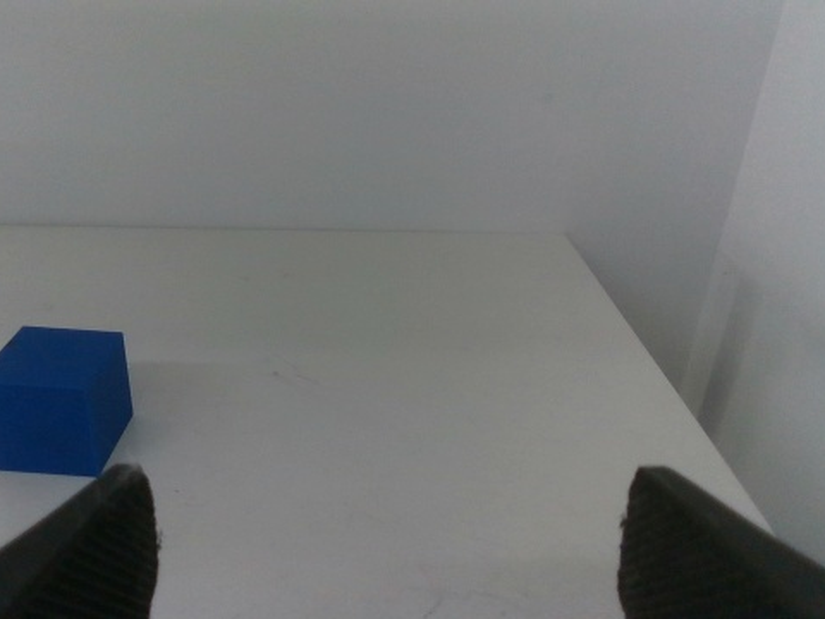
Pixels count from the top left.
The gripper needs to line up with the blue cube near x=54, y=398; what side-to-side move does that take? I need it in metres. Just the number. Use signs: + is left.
0.14
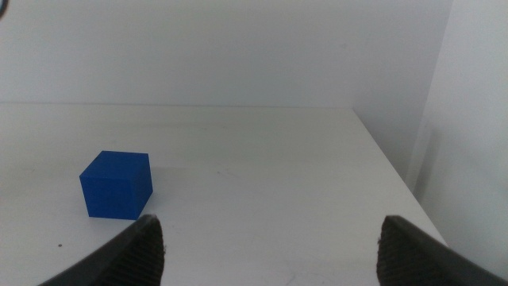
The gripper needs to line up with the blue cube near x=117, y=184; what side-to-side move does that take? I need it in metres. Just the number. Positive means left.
0.14
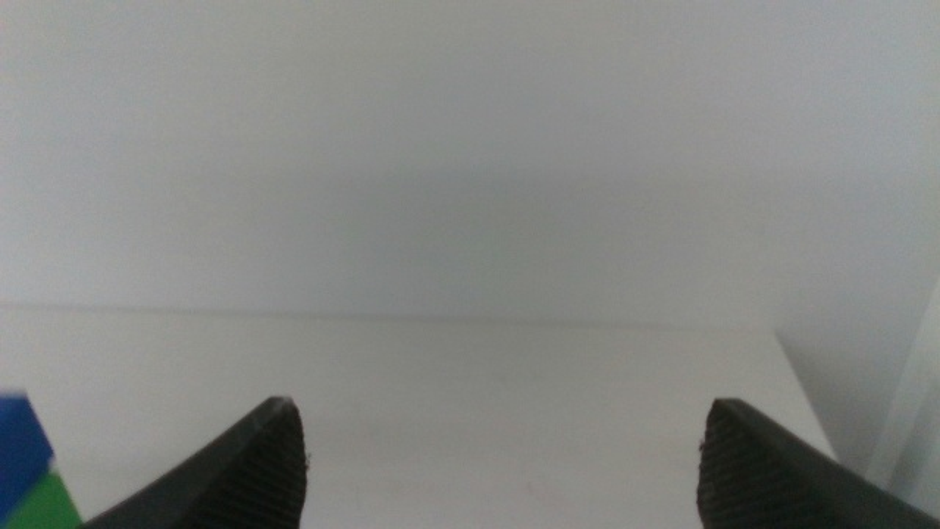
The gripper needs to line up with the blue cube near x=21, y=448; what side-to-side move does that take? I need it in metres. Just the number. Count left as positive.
0.24
